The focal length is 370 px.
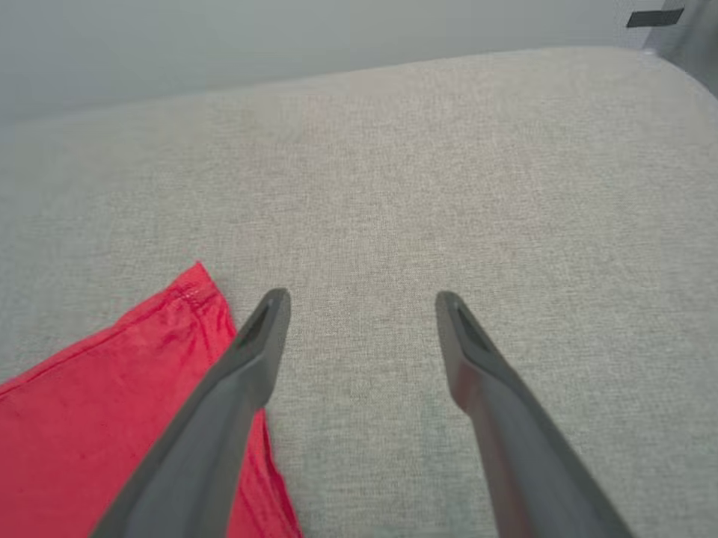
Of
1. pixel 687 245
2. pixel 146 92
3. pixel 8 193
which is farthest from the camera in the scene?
pixel 146 92

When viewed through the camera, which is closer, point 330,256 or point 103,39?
point 330,256

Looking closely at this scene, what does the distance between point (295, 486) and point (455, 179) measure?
192mm

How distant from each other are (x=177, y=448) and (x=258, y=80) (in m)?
0.583

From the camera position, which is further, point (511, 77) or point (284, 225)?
point (511, 77)

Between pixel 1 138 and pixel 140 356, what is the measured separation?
318 millimetres

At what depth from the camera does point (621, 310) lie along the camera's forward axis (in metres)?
0.185

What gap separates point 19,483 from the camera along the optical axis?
16.0cm

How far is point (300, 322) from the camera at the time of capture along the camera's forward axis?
0.192 m

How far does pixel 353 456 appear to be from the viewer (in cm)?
16.0

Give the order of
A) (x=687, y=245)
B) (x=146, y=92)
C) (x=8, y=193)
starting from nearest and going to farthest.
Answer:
1. (x=687, y=245)
2. (x=8, y=193)
3. (x=146, y=92)

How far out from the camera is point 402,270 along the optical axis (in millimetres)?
203

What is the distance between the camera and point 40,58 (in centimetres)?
50.3

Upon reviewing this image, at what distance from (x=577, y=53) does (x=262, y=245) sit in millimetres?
330

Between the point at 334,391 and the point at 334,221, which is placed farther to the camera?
the point at 334,221

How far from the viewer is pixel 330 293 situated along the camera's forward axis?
0.199 m

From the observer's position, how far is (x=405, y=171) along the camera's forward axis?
24.3cm

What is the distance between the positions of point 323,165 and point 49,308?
19.0cm

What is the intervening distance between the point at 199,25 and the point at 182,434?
573 mm

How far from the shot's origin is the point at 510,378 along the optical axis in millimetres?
78

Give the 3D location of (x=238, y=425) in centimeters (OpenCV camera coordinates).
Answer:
(-2.4, 3.1, 7.2)

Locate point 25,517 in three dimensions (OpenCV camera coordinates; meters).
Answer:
(-0.150, 0.112, 0.153)

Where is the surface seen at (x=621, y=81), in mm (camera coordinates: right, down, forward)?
(210, -150, 291)
